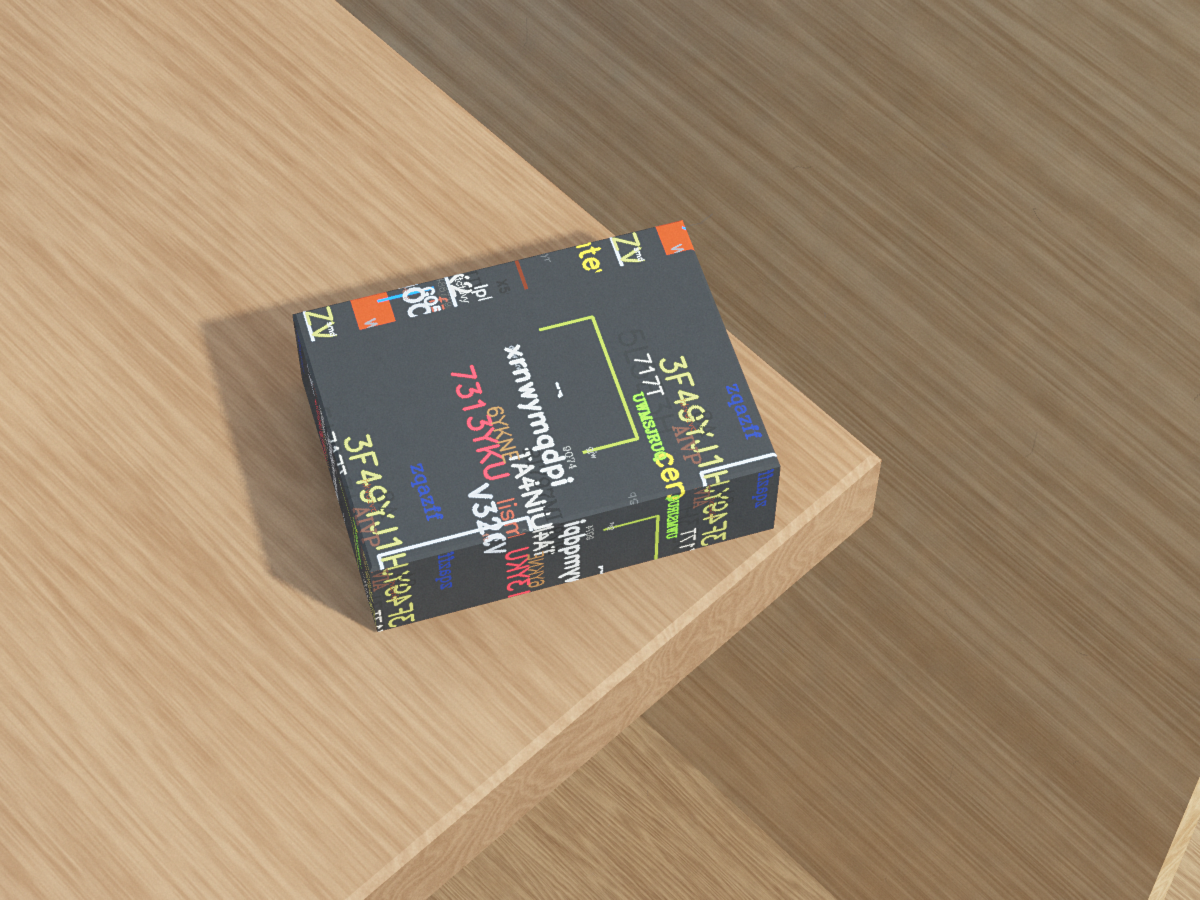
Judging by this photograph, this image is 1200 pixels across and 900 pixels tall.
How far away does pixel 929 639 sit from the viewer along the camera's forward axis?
1310 millimetres

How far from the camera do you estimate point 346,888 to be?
0.606 meters

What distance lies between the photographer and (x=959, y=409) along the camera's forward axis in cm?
115.8

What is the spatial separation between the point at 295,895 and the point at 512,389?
4.87 inches

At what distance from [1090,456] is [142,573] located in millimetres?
544

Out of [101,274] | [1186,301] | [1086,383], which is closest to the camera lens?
[101,274]

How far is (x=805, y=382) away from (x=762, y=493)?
61.3 cm

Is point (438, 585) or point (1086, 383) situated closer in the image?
point (438, 585)

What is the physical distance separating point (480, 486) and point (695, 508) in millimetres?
49

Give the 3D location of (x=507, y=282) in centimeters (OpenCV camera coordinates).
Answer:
(-2.2, -3.9, 65.7)

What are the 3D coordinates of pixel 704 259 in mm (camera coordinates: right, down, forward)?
(46, -84, 1249)

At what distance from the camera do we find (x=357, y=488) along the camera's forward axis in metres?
0.626

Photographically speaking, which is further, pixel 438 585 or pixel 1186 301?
pixel 1186 301

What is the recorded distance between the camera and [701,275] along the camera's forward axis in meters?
0.658

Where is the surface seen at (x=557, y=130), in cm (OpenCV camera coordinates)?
(-1.9, -14.5, 128.1)

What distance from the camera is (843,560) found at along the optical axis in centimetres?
132.9

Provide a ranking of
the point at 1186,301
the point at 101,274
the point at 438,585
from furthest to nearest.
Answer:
1. the point at 1186,301
2. the point at 101,274
3. the point at 438,585

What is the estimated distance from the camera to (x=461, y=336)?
0.648 metres

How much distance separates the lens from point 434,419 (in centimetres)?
63.6

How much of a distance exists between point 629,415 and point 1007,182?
1.403ft

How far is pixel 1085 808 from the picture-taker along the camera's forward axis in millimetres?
1294

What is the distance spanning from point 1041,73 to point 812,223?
0.650ft
